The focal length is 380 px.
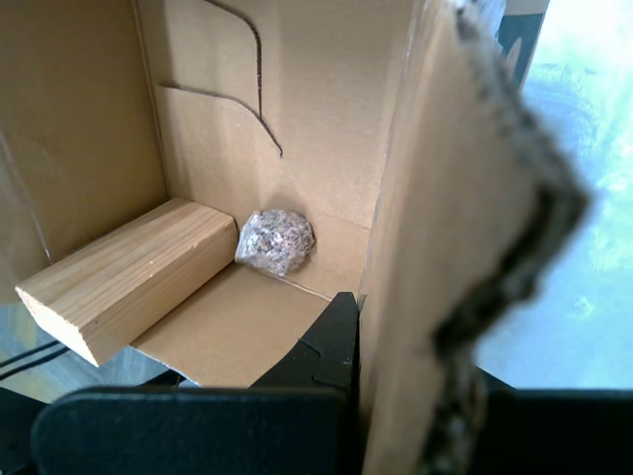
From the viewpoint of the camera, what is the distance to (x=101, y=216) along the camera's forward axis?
26.0cm

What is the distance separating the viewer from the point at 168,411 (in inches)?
1.34

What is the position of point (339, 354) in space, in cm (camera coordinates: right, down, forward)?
(0.3, 2.1, 6.8)

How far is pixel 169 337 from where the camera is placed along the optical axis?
24.2 cm

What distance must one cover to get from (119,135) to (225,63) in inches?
3.47

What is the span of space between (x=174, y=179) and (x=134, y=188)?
30 millimetres

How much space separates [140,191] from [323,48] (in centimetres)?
17.0

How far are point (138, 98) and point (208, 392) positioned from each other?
27.5 cm

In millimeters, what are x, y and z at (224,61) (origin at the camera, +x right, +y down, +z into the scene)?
(-60, -108, 231)

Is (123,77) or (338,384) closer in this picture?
(338,384)

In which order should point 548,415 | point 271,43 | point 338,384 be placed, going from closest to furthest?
point 548,415, point 338,384, point 271,43

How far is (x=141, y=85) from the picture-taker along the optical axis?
10.16 inches

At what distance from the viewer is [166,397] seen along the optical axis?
1.34 inches

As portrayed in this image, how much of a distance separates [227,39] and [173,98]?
62mm

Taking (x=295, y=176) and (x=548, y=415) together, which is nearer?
(x=548, y=415)

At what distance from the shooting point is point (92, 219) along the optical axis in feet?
0.839

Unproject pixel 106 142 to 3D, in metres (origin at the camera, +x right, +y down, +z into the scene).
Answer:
(-0.142, -0.063, 0.248)

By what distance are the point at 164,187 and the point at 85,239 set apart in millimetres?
68

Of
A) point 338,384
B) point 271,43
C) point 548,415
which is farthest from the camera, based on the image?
point 271,43

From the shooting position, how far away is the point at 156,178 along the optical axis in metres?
0.289

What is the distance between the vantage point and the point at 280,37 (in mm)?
209

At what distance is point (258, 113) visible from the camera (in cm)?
23.5

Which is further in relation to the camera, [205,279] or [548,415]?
[205,279]
